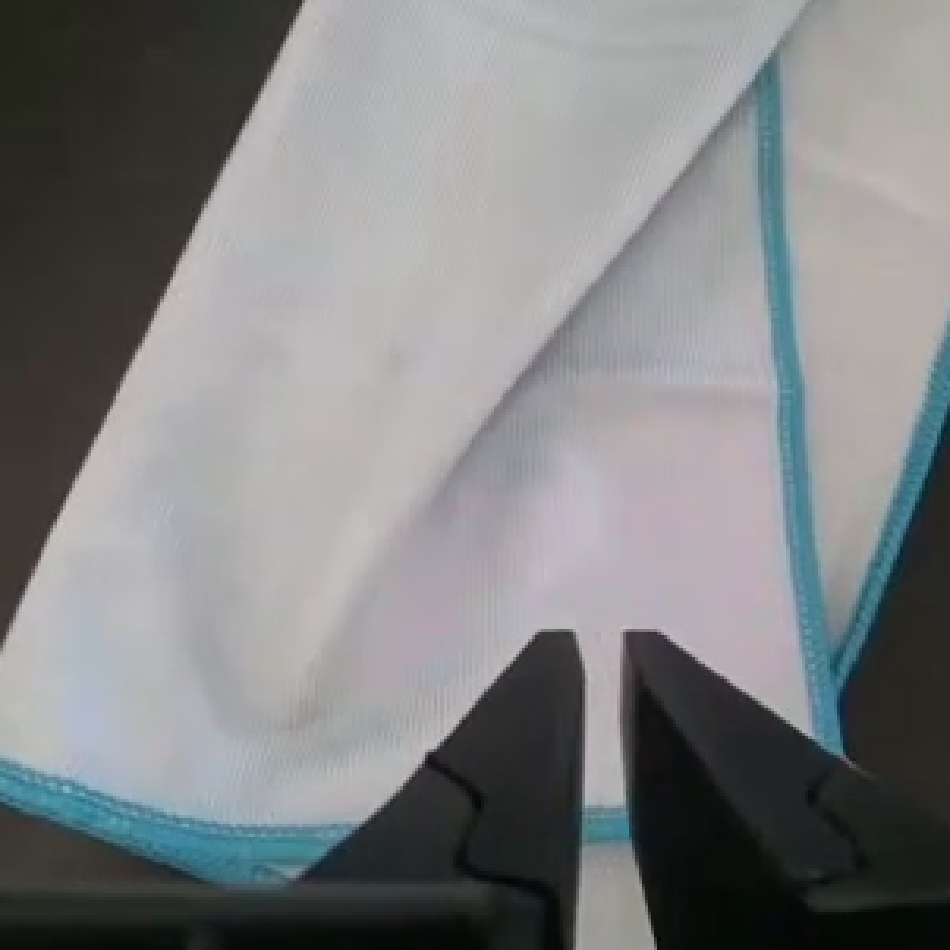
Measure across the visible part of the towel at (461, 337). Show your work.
Actual span ≈ 17.1 cm
Edges: (195, 235), (908, 509)
Span in the image = sqrt((908 - 195)^2 + (509 - 235)^2) = 764 px
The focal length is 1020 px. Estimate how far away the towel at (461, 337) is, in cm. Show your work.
Distance from the camera = focal length * actual span / span in the image = 1020 * 17.1 / 764 = 22.8 cm
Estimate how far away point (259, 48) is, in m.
0.231
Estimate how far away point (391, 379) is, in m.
0.221
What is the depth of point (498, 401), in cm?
22.4
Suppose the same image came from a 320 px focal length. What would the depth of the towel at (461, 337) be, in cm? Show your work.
Distance from the camera = focal length * actual span / span in the image = 320 * 17.1 / 764 = 7.2 cm
